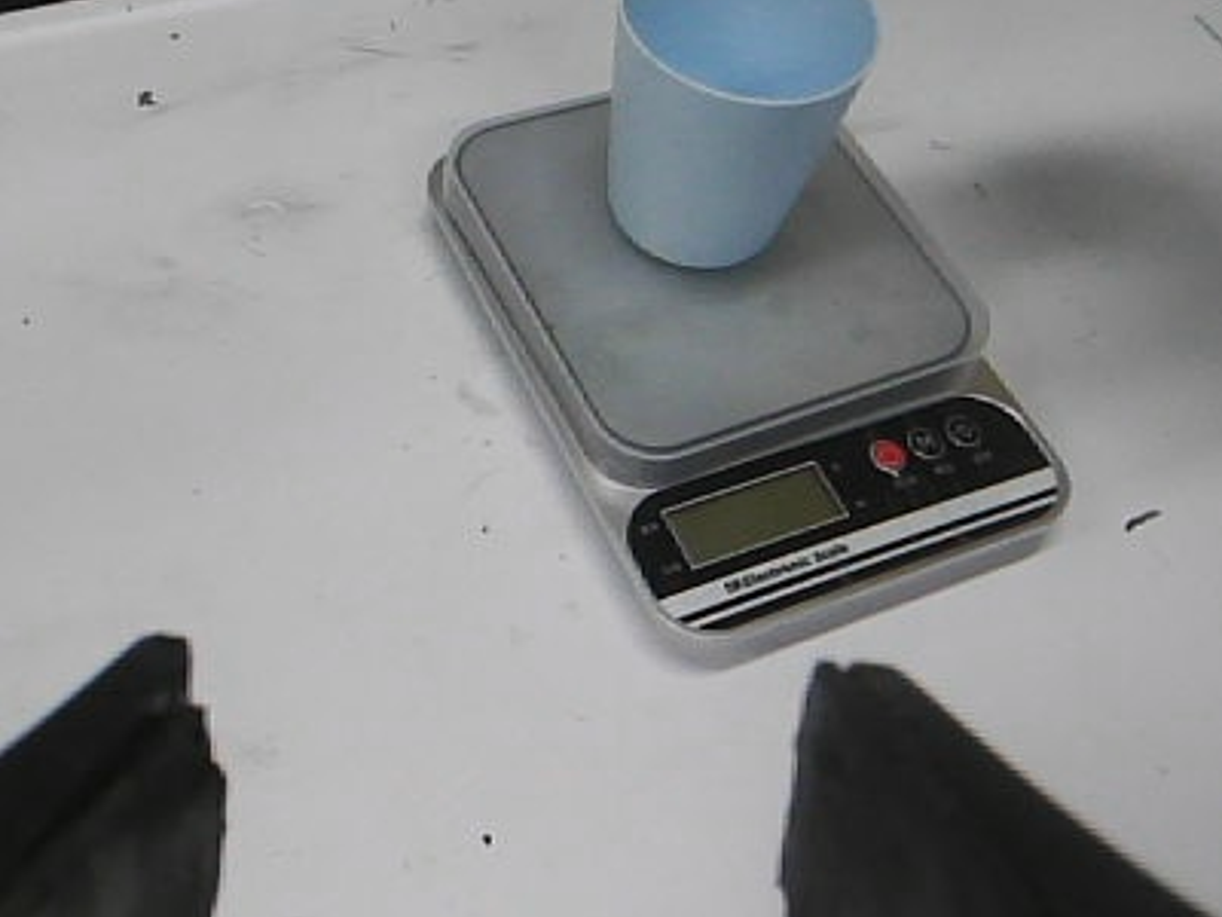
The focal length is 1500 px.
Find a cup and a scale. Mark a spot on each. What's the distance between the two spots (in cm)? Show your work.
Cup: pixel (750, 35), depth ≈ 45.8 cm
Scale: pixel (795, 444), depth ≈ 46.2 cm
Difference in the image plane ≈ 12.5 cm
Depth difference = 46.2 − 45.8 = 0.4 cm
Total distance = √(difference in the image plane² + depth difference²) = √(12.5² + 0.4²) = 12.5 cm
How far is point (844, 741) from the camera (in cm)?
10.5
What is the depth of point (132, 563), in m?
0.436
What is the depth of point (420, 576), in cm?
44.5
